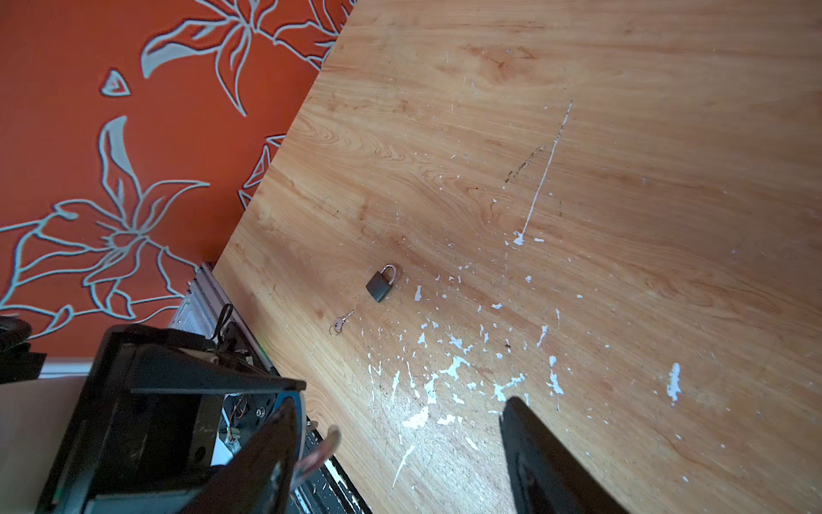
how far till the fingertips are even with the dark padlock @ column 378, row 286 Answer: Approximately 0.280 m
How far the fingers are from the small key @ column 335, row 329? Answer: Approximately 0.364 m
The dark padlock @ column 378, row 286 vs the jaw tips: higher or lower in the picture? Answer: Higher
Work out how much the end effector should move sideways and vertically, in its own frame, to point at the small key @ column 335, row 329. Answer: Left by 0.097 m and down by 0.212 m
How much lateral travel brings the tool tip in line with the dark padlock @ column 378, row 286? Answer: Left by 0.029 m
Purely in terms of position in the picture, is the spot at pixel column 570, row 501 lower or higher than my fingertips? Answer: Lower
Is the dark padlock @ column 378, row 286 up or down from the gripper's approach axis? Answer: Down
